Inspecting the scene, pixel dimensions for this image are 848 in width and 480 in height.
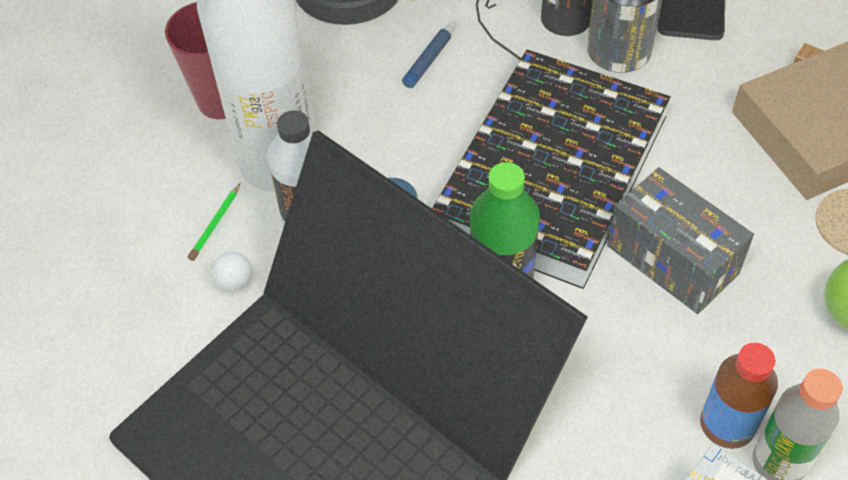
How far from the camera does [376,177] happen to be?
0.99 m

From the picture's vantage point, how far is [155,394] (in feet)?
3.45

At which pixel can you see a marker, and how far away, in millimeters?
(428, 56), 1279 millimeters

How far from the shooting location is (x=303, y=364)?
1.06 metres

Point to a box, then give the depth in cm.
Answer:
(679,239), 106.0 cm

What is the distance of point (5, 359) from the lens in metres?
1.09

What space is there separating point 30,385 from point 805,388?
27.53 inches

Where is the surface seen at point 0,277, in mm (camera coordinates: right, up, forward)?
(-429, -38, 1144)

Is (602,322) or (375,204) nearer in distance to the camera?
(375,204)

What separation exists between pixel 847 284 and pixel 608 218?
231 millimetres

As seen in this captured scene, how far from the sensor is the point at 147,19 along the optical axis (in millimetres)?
1348

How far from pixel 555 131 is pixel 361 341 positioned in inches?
12.54

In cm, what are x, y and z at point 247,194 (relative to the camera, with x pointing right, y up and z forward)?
(-18.7, 4.8, 119.5)

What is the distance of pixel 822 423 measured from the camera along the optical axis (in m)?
0.90

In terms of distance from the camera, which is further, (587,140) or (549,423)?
(587,140)

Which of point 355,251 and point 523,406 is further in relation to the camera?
point 355,251

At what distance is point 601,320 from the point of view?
1095 mm

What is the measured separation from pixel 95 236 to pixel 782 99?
732 mm

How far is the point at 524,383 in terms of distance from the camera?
949 millimetres
